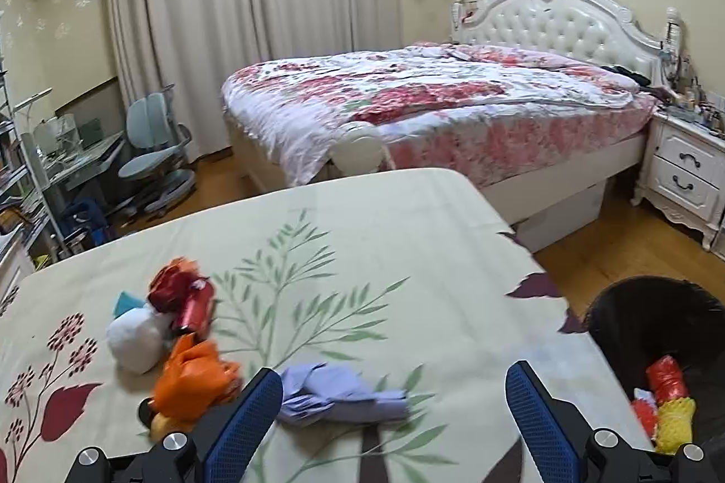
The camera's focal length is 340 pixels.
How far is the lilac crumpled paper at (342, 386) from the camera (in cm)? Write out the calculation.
True span ≈ 3.1 cm
Edge pixels: (342, 362), (344, 423)
Span in the image = √((344 - 342)² + (423 - 362)²) = 61 px
Depth = focal length · true span / span in the image = 340 · 3.1 / 61 = 17.3 cm
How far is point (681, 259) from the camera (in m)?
1.186
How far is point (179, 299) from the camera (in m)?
0.204
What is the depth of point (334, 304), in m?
0.236
